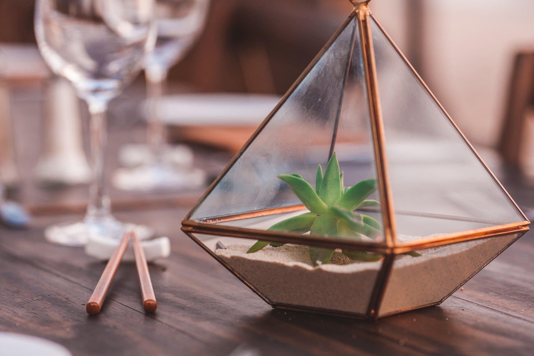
[INFO] the copper chopstick located at 106,278 depth value (inches): 18.1
[INFO] the blurred white plate located at 217,109 observed depth (inches): 44.8
[INFO] depth reading for the spot at 63,13 (inches): 22.7
[INFO] the spot at 161,259 camera range (inches): 20.8
[INFO] depth at the spot at 290,270 (inches): 16.3
